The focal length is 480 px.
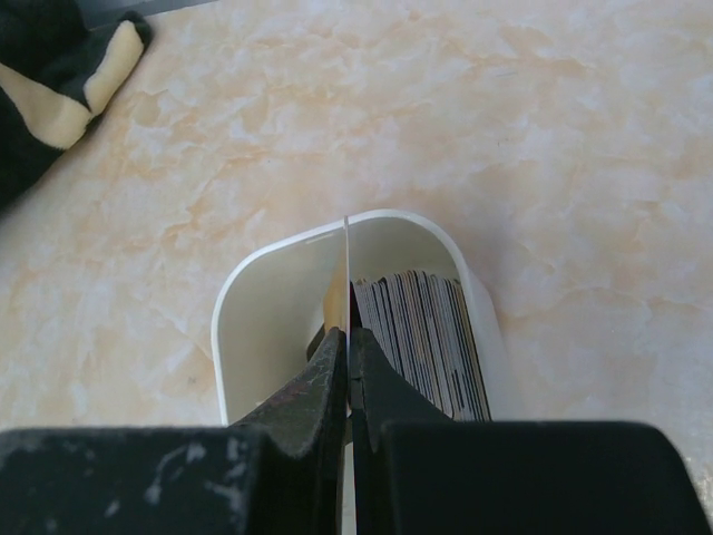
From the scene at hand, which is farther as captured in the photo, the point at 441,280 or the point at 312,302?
the point at 312,302

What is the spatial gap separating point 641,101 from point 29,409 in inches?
16.62

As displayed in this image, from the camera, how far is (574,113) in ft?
0.761

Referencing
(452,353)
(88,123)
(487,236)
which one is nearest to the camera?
(452,353)

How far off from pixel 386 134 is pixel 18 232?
1.022 ft

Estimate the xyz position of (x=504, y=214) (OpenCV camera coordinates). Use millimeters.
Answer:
(73, -26, 235)

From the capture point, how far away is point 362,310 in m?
0.178

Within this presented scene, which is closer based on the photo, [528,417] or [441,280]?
[441,280]

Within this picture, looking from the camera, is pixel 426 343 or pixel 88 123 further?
pixel 88 123

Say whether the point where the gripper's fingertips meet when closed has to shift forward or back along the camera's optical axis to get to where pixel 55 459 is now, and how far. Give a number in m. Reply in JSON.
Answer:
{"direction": "back", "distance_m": 0.116}

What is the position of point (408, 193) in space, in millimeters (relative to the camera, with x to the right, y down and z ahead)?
(28, -40, 258)

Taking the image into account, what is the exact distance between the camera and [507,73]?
0.819ft

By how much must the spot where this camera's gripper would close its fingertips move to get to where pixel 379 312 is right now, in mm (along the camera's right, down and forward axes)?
(10, -5, 28)

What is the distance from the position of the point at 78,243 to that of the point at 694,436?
1.271 feet

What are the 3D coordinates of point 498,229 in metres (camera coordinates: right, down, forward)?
(0.070, -0.019, 0.235)

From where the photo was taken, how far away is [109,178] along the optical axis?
355 mm

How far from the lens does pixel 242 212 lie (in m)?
0.300

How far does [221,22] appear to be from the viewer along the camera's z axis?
0.342 m

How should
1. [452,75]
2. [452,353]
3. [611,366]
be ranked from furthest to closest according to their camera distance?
[452,75] > [611,366] > [452,353]

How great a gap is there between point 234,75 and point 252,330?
20.1cm

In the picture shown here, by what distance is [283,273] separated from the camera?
0.203 m

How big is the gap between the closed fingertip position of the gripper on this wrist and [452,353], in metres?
0.038

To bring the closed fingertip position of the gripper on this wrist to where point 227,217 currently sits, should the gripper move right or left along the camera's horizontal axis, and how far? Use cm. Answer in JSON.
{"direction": "left", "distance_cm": 7.9}

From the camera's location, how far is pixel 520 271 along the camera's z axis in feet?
0.746

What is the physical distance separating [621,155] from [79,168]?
368 mm

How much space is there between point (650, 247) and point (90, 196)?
362 millimetres

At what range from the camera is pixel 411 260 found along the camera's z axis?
0.177 meters
